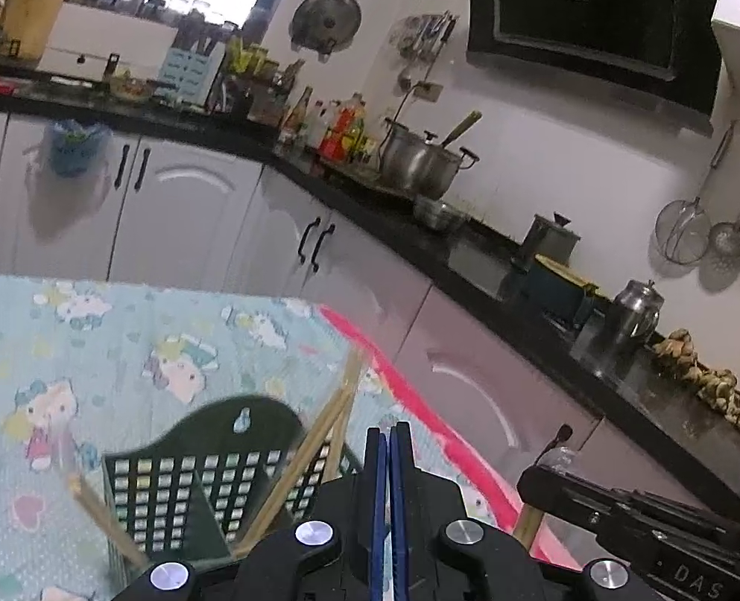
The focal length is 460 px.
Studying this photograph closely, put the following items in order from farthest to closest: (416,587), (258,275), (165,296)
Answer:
(258,275) → (165,296) → (416,587)

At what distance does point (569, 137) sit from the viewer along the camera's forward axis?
1218 mm

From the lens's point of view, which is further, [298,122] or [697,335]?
[298,122]

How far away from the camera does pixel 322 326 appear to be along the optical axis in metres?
0.768

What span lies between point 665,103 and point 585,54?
262 mm

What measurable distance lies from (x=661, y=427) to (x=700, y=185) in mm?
774

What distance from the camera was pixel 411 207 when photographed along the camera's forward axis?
115.5 cm

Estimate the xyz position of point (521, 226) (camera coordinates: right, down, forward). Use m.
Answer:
(0.453, -0.227, 1.321)

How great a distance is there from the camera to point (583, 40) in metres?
1.045

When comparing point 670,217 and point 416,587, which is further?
point 670,217

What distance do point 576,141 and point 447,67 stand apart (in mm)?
683

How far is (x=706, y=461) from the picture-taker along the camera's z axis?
434 millimetres

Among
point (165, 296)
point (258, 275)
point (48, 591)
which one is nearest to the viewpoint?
point (48, 591)

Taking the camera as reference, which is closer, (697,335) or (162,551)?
(162,551)

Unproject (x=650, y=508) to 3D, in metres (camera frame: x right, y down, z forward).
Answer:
(0.140, 0.101, 0.181)

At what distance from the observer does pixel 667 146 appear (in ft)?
3.212

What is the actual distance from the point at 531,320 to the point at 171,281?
3.842 feet

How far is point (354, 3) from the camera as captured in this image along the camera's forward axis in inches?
66.63

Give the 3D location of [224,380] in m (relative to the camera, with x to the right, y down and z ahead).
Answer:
(-0.174, 0.093, 0.525)

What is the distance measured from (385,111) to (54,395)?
174.4cm

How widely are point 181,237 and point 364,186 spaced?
0.605 m

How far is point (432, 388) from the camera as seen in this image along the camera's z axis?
80.2 cm

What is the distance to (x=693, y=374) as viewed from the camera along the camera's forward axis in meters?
0.762
